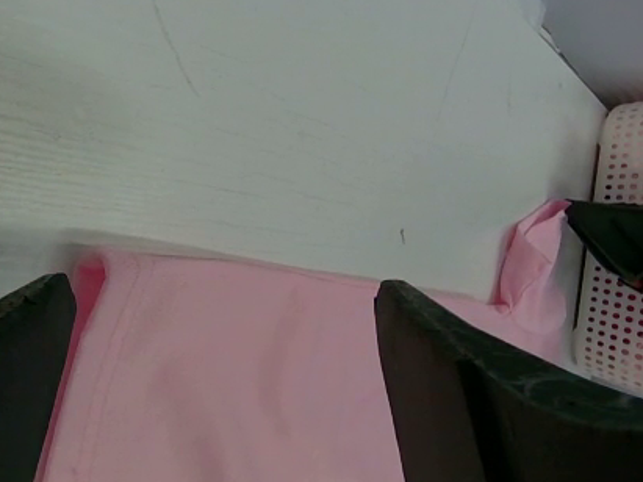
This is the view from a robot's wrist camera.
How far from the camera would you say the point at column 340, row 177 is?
Roughly 28.9 cm.
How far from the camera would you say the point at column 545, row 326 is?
Roughly 58.7 cm.
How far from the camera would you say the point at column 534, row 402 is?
Roughly 7.8 cm.
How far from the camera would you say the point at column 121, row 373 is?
Roughly 19.4 cm.
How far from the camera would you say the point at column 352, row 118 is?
Roughly 29.2 cm.
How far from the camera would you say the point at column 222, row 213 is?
Roughly 22.6 cm.
